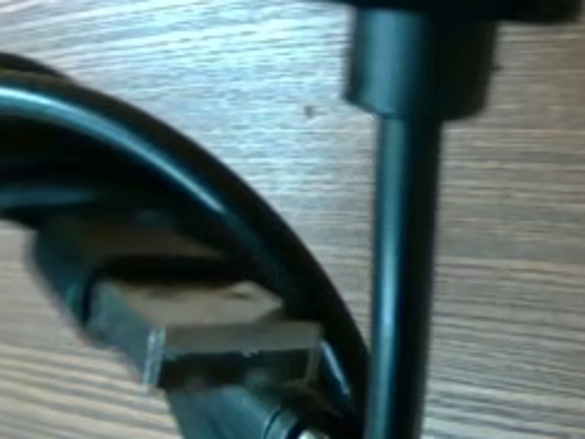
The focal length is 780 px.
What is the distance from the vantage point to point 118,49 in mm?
262

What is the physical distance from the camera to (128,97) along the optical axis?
10.32 inches

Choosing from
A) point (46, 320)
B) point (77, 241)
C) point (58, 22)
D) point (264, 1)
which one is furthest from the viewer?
point (46, 320)

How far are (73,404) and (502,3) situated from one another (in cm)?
27.8

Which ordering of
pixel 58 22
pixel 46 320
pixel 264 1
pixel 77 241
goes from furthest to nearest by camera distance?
pixel 46 320
pixel 58 22
pixel 264 1
pixel 77 241

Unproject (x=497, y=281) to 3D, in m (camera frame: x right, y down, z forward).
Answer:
(0.053, 0.016, 0.198)

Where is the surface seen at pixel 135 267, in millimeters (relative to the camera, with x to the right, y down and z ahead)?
(-18, 6, 92)

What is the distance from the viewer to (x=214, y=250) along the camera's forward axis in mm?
95

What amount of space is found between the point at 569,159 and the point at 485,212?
0.083ft

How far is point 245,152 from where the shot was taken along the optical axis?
0.238m

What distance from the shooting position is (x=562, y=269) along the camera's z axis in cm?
18.8

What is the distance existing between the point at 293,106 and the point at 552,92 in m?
0.075

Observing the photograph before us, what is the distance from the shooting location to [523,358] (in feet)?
0.645

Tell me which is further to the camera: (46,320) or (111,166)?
(46,320)

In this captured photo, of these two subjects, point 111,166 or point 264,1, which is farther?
point 264,1

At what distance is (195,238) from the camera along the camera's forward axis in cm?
9.6

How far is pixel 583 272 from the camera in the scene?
0.607ft

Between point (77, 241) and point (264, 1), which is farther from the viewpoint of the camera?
point (264, 1)

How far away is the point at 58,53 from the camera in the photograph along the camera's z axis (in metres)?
0.278

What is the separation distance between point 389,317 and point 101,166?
0.169 feet

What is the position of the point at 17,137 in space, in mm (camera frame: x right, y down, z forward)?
(-34, -10, 99)

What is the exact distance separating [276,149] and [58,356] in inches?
5.09
